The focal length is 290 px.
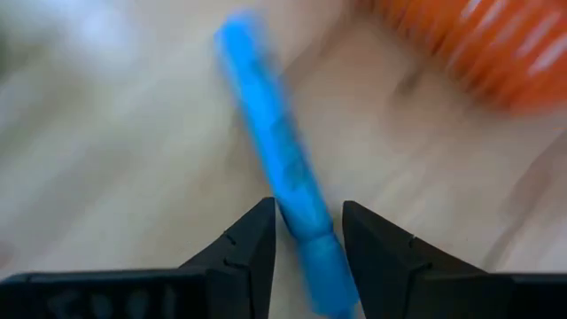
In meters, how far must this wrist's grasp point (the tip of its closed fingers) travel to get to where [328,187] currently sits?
0.011

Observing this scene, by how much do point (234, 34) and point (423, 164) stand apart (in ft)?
0.296

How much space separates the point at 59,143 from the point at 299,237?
0.100 m

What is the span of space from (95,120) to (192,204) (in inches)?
2.10

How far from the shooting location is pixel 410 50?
0.125 metres

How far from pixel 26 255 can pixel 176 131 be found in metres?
0.068

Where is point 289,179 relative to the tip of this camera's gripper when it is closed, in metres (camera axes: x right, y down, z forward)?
(-0.009, -0.013, -0.010)

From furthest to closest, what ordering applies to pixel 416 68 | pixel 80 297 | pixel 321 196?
pixel 416 68, pixel 321 196, pixel 80 297

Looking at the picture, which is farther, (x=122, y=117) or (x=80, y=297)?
(x=122, y=117)

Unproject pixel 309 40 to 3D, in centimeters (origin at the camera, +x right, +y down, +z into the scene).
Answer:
(1.0, -5.4, 12.7)

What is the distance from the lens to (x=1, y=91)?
0.116m

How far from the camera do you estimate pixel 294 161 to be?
0.331 feet

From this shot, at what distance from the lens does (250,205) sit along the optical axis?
4.25 inches

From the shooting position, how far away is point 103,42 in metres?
0.123

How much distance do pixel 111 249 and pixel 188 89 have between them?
0.068 metres

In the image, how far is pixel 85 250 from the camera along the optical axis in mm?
102

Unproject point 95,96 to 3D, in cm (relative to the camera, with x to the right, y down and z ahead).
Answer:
(-7.9, -2.7, 11.7)

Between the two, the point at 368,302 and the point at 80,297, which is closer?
the point at 80,297

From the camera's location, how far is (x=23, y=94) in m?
0.116

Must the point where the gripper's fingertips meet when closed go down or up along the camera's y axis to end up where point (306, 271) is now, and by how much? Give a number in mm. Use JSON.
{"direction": "down", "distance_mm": 18}

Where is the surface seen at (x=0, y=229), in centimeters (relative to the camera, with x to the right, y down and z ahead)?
(-10.4, 2.4, 10.3)

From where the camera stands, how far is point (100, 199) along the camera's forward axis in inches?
4.21

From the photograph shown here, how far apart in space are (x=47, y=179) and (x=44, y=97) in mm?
35

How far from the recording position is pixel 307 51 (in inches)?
4.94

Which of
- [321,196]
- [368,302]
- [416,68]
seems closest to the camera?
[368,302]

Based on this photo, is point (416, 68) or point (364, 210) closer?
point (364, 210)

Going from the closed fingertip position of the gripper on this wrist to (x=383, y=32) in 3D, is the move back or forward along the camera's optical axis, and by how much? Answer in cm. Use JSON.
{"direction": "forward", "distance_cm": 1.9}
